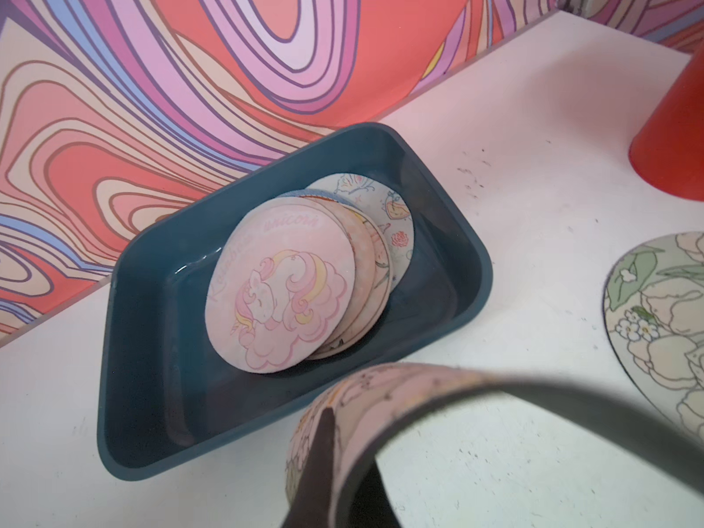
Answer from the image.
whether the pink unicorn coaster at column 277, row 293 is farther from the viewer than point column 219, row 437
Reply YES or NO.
YES
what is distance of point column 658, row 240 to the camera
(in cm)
I'd estimate 28.6 cm.
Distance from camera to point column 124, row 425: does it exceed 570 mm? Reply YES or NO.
NO
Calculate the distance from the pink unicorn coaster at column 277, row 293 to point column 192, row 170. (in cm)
roughly 23.3 cm
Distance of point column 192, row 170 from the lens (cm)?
It's about 40.1 cm away.
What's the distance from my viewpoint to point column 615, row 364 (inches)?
It's roughly 9.9 in from the lens.
